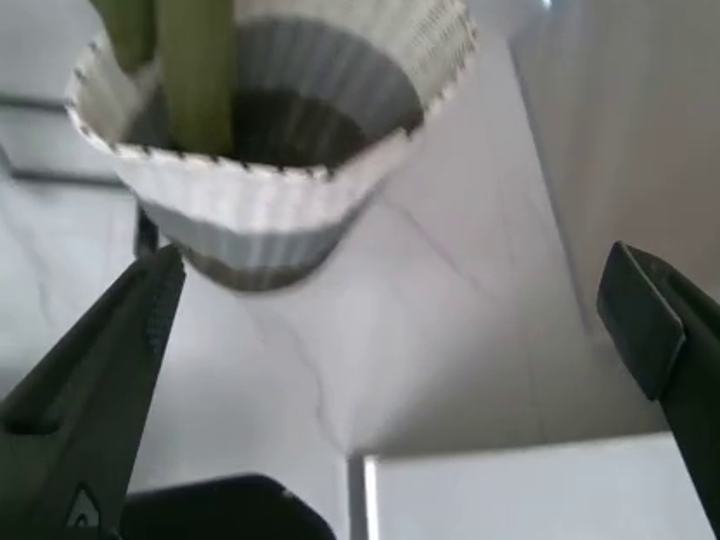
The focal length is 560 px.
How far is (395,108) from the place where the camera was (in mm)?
1010

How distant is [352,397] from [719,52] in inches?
36.01

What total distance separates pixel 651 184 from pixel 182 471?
102.2cm

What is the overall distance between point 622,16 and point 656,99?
24.2 cm

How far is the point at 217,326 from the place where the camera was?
3.276ft

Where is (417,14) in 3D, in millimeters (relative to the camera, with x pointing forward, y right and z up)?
(879, 91, 402)

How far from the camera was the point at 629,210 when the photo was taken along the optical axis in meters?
1.159

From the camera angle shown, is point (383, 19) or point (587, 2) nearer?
point (383, 19)

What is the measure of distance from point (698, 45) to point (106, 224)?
1.137m

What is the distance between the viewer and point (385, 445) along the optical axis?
3.377 feet

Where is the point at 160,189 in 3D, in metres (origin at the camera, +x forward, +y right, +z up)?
(0.654, -0.235, 0.095)

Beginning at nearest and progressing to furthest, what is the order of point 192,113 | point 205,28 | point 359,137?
point 205,28, point 192,113, point 359,137

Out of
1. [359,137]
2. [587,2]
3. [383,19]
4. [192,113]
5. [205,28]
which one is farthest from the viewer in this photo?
[587,2]

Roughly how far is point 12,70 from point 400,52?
2.351 ft

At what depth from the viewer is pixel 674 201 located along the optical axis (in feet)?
3.494

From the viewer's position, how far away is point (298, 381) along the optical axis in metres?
1.014

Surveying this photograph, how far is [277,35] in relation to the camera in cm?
89.7

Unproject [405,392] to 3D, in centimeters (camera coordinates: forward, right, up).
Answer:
(107.9, 8.8, -23.5)

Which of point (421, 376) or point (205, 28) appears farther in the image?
point (421, 376)

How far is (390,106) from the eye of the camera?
1.018 meters

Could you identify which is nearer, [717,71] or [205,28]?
[205,28]

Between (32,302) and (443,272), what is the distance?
0.781 metres

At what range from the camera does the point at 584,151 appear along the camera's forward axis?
51.05 inches
